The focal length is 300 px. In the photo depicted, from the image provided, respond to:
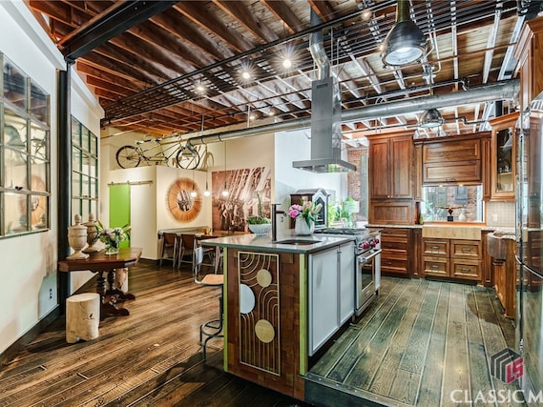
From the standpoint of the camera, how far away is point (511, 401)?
6.86 ft

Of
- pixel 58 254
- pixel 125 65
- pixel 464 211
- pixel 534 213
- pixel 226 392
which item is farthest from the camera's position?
pixel 464 211

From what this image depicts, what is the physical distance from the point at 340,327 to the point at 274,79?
12.2 feet

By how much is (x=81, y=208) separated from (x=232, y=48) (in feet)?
11.0

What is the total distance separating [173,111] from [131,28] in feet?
11.6

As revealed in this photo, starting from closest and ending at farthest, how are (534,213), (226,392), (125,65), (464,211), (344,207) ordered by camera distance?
(534,213) → (226,392) → (125,65) → (464,211) → (344,207)

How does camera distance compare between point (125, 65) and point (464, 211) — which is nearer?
point (125, 65)

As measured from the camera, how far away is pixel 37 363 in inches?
103

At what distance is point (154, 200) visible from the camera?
22.9ft

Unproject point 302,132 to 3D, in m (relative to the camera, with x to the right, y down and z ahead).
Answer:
(0.84, -1.93, 8.03)

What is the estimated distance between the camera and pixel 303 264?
89.0 inches

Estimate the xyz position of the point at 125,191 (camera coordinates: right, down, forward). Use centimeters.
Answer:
(-376, -32, 754)

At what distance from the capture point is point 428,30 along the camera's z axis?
3.04m

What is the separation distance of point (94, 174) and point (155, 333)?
11.5 feet

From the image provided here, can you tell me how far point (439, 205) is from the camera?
20.7ft

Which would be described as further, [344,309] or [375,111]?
[375,111]

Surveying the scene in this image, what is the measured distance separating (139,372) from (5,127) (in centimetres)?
248

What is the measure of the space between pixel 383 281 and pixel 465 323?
6.10 feet

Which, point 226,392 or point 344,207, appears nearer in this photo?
point 226,392

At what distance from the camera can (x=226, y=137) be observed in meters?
6.53

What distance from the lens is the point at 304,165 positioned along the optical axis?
3575 mm

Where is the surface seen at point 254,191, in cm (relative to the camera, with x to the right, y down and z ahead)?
(-41, -29, 702)

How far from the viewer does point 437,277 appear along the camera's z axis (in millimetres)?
5290
